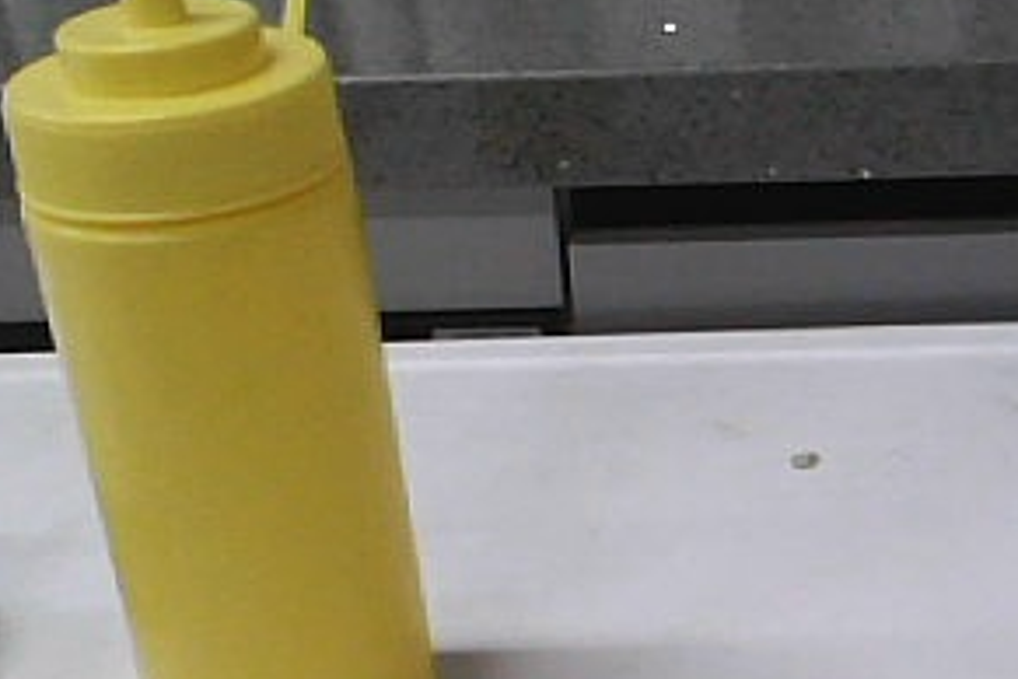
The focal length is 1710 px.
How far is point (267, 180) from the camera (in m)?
0.311
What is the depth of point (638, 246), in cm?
57.6
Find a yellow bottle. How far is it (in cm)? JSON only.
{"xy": [180, 152], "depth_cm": 30.1}
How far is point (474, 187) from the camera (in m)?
0.565
